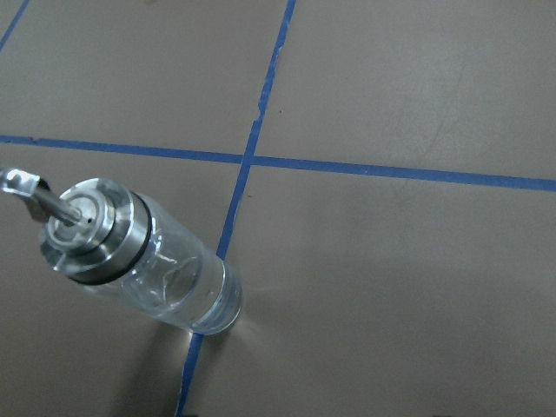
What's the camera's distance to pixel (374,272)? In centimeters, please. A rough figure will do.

~32 cm

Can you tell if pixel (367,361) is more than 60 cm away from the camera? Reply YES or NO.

NO

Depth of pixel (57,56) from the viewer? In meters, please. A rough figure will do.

~0.51 m

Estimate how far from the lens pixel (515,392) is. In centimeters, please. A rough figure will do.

~27 cm

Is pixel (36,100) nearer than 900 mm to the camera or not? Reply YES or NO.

YES

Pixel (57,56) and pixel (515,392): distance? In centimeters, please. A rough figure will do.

~59 cm

